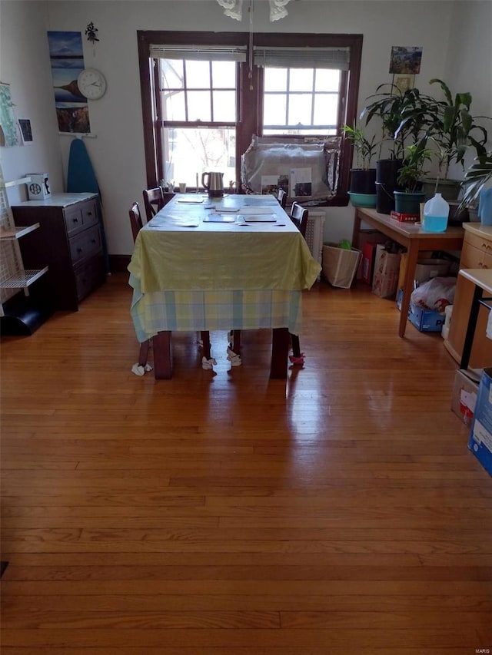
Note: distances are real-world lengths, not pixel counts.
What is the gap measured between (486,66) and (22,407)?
13.1 ft

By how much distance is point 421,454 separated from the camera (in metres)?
2.03

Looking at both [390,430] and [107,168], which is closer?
[390,430]

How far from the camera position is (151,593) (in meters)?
1.38

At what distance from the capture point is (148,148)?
4.27 m

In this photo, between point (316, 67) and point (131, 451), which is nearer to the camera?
point (131, 451)

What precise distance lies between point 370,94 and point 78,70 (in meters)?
2.65

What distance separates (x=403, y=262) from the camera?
3.72 metres

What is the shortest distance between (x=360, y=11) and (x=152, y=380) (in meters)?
3.66

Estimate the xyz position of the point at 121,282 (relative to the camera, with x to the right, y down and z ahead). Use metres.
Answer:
(-1.21, -0.44, 4.37)

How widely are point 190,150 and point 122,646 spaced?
161 inches

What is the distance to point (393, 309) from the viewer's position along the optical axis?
3.75 m

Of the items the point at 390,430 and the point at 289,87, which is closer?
the point at 390,430

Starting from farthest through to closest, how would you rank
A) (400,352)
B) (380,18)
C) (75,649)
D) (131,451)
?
(380,18) > (400,352) > (131,451) > (75,649)

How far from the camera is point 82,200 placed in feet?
12.3

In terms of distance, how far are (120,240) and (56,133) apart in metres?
1.11

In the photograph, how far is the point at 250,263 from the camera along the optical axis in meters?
2.34

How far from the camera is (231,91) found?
4.19m

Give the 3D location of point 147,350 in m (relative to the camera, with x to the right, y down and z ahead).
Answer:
(-0.59, 0.14, 2.68)

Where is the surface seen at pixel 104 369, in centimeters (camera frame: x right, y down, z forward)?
(-86, 26, 272)

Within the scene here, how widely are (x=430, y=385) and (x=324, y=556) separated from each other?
55.4 inches

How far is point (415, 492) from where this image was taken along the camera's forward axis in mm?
1796

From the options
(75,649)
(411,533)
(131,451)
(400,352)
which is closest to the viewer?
(75,649)
